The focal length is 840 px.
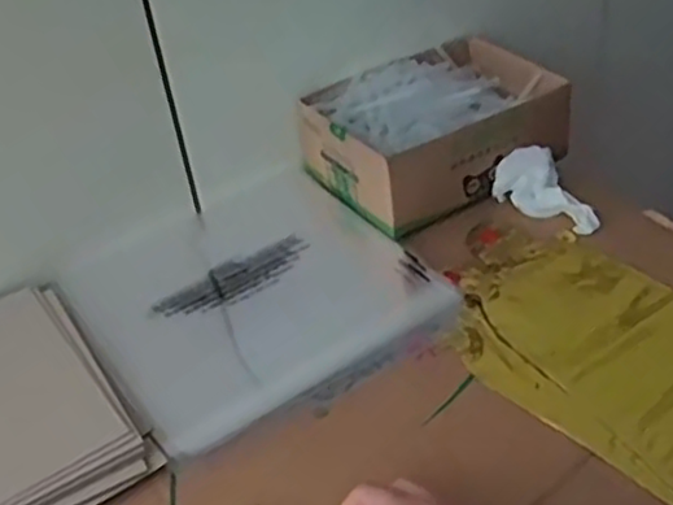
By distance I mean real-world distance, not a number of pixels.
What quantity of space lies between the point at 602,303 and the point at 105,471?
32.6 centimetres

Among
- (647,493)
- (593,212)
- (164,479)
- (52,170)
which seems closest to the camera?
(647,493)

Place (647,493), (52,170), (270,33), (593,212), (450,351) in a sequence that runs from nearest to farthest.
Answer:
1. (647,493)
2. (450,351)
3. (593,212)
4. (52,170)
5. (270,33)

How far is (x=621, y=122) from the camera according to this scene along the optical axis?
1312 mm

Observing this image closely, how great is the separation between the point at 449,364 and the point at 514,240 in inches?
4.86

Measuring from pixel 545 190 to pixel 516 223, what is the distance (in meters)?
0.040

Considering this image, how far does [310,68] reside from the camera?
3.254 ft

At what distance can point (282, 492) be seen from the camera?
1.553ft

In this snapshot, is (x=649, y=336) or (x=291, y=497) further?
(x=649, y=336)

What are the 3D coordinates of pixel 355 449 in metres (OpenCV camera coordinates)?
(0.012, 0.113, 0.488)

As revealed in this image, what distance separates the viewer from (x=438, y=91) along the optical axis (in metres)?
0.651

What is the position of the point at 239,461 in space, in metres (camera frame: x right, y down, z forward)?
(-0.054, 0.119, 0.493)

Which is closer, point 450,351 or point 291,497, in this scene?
point 291,497

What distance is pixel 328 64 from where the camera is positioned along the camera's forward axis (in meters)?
0.988

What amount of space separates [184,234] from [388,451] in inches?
13.12

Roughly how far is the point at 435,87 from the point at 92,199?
30.8 centimetres

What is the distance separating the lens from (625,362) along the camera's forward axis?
511 mm

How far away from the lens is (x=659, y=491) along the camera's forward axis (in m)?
0.446

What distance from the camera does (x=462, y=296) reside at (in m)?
0.571

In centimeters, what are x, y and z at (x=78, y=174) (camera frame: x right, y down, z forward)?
(-21.6, -6.6, 73.0)

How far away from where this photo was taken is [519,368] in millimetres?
519

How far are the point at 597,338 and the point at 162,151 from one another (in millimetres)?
400
